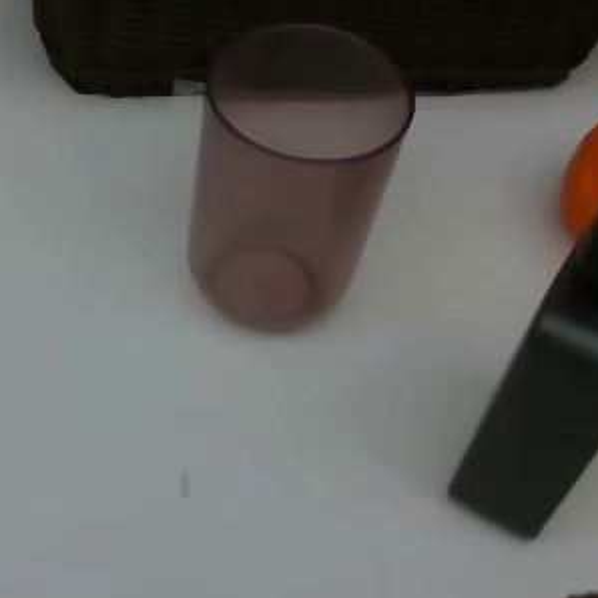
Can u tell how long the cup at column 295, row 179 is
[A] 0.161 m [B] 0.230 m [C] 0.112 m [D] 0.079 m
[C] 0.112 m
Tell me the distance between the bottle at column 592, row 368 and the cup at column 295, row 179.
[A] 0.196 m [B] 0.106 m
[B] 0.106 m
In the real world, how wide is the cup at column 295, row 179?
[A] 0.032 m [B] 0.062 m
[B] 0.062 m
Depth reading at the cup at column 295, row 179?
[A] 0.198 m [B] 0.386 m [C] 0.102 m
[B] 0.386 m
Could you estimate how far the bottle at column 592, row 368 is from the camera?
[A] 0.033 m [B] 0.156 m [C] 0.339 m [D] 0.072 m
[C] 0.339 m
